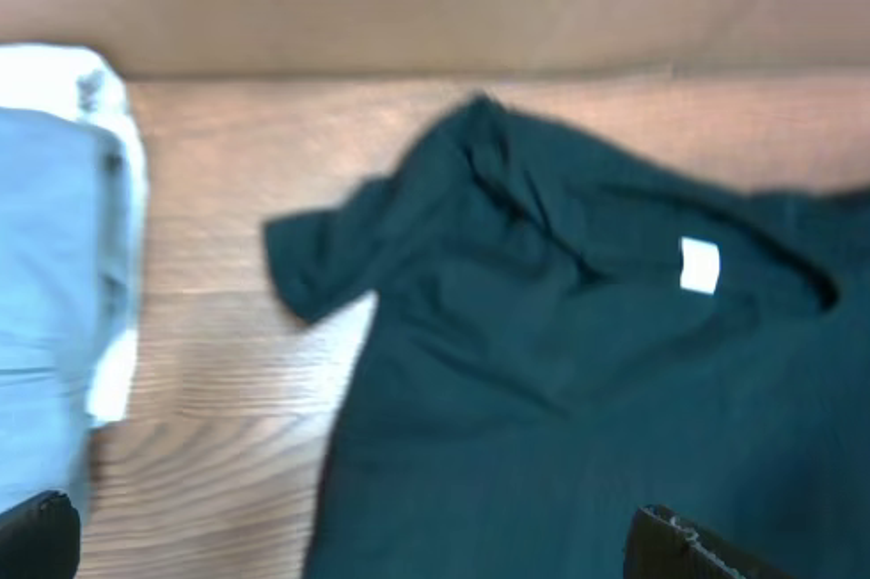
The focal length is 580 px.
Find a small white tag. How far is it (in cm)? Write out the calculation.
Location: (698, 251)
Opposite edges: (700, 240), (700, 292)
Span in pixels = 292 − 240 = 52 px
Real span ≈ 4.0 cm
Depth = focal length × real span / span in pixels = 580 × 4.0 / 52 = 44.6 cm
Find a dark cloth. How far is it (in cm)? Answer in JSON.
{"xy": [576, 391], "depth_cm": 41.9}
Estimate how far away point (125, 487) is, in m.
0.384
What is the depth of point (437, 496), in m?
0.400
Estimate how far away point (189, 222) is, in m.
0.416
